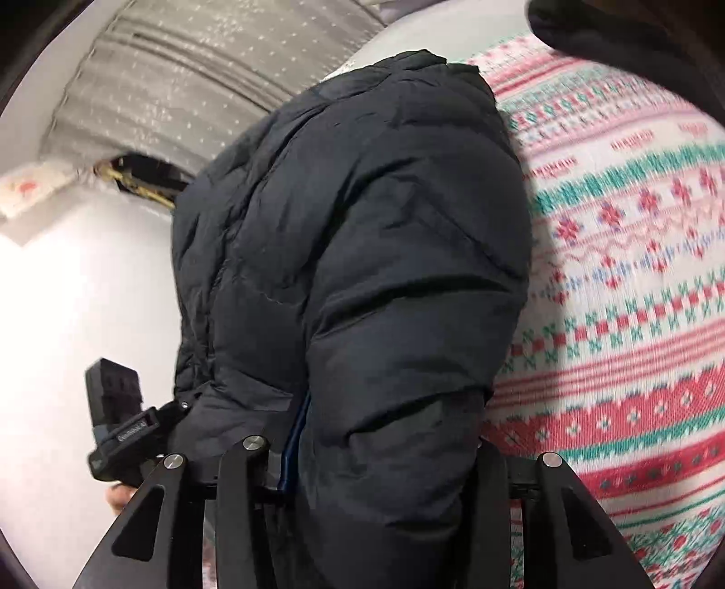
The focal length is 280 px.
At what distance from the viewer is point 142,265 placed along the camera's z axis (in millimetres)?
1608

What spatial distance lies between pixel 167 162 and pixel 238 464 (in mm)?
2607

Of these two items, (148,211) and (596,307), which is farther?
(148,211)

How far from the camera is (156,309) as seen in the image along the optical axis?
1.556 metres

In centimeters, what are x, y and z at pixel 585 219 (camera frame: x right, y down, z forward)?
(13.1, -5.7, 12.0)

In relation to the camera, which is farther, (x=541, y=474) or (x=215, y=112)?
(x=215, y=112)

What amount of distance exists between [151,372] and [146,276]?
2.545 ft

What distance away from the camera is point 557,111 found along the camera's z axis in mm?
143

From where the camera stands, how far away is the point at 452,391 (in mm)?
73

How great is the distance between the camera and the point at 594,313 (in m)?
0.107

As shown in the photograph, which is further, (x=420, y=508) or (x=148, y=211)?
(x=148, y=211)

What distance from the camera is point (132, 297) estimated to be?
1.436 meters

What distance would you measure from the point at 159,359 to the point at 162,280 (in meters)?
0.664

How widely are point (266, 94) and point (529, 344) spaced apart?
2493mm

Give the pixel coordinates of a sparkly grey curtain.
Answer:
(181, 67)

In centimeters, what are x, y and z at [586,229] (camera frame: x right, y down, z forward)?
(12.8, -5.0, 11.9)

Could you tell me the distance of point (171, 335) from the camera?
155.5 cm

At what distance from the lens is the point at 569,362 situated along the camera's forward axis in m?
0.112
